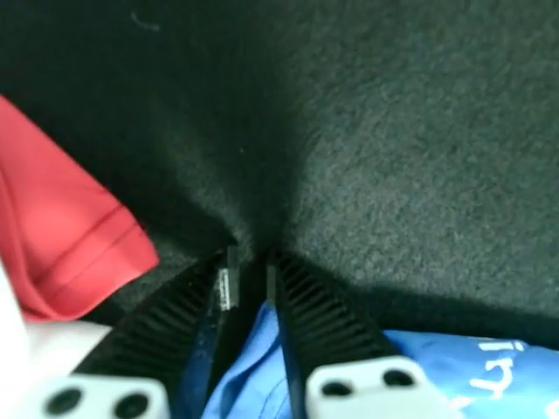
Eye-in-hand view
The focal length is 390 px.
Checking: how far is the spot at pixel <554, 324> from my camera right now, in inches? 5.8 in
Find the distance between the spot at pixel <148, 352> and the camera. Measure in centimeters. 8.6 cm
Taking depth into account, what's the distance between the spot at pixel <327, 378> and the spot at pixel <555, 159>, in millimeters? 106 mm
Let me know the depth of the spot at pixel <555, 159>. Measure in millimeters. 127 mm
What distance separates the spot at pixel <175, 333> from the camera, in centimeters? 9.2 cm
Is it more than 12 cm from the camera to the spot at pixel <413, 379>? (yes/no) no
